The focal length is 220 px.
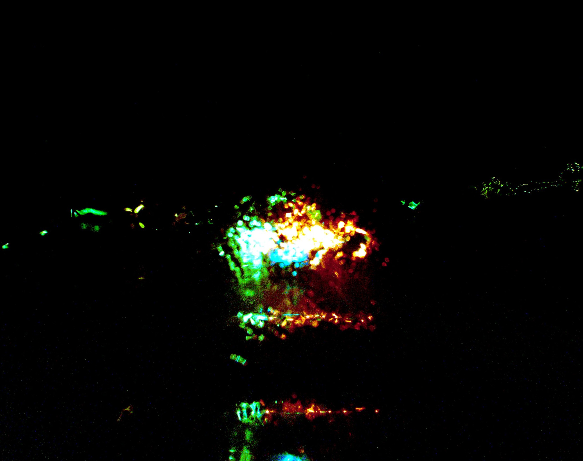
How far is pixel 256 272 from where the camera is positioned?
7.92 m

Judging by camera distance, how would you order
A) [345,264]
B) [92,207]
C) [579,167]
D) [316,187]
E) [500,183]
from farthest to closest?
1. [316,187]
2. [92,207]
3. [500,183]
4. [579,167]
5. [345,264]

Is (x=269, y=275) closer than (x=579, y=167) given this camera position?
Yes

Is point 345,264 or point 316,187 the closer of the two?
point 345,264

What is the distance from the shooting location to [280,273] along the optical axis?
7.74 meters

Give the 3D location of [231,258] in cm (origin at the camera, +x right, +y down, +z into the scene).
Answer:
(-355, 160, 1200)

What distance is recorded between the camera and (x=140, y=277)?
7605 mm

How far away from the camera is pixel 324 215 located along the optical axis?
159 ft

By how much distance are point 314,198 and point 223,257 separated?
134 ft

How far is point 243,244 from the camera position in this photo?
28698 mm

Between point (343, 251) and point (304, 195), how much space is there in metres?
41.1

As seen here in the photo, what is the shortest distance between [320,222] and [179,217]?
37.1 m

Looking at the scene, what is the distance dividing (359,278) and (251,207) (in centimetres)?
1268

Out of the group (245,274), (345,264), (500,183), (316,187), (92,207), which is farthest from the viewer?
(316,187)

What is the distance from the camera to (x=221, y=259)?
12.0 meters

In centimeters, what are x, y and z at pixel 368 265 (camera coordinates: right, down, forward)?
(302, 150, 906)

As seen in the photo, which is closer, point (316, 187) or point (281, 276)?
point (281, 276)

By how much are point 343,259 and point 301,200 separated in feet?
136

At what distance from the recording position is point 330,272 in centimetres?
771

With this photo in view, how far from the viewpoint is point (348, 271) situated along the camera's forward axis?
7924 millimetres

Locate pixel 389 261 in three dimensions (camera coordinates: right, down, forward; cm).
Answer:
(430, 148, 1005)

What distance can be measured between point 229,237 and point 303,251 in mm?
26284

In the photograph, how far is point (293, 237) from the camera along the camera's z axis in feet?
25.8
